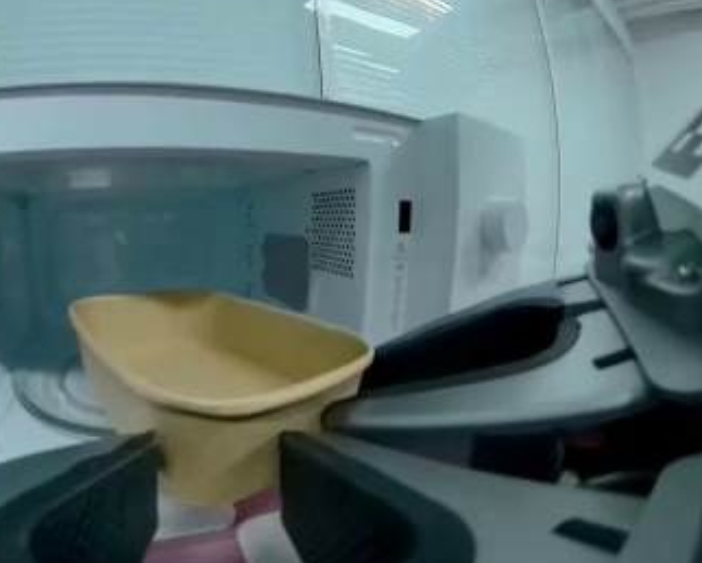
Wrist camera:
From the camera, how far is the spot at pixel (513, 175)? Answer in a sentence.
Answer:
Seen from the camera, the spot at pixel (513, 175) lies at a depth of 259 mm.
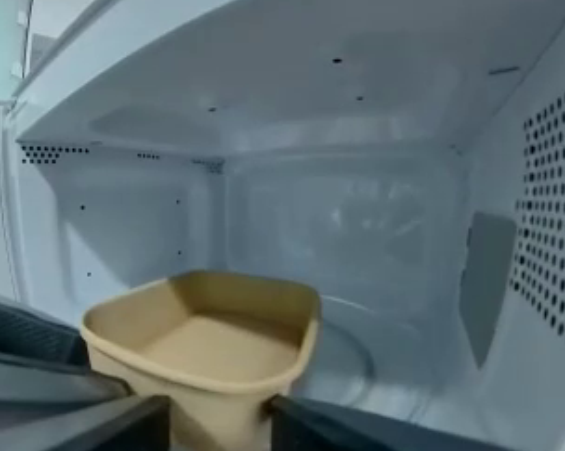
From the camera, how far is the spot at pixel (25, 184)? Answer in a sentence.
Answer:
Seen from the camera, the spot at pixel (25, 184) lies at a depth of 152 mm.
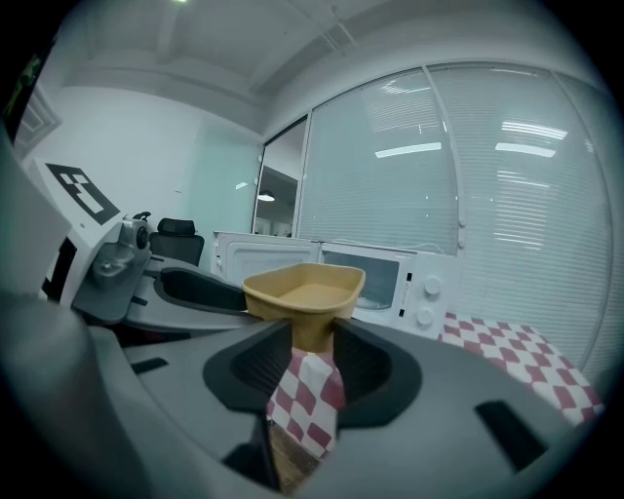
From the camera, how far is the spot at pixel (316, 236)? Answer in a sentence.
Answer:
Seen from the camera, the spot at pixel (316, 236) lies at a depth of 1048 mm.
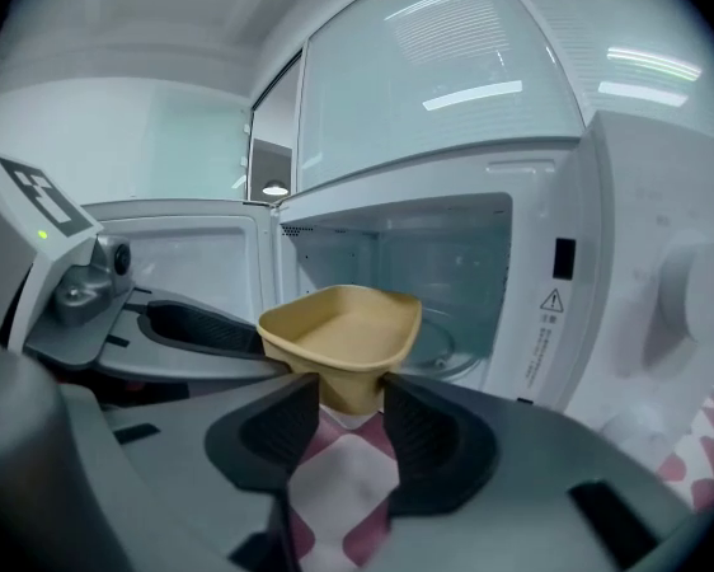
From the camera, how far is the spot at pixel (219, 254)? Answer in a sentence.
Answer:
Seen from the camera, the spot at pixel (219, 254) lies at a depth of 222 mm.
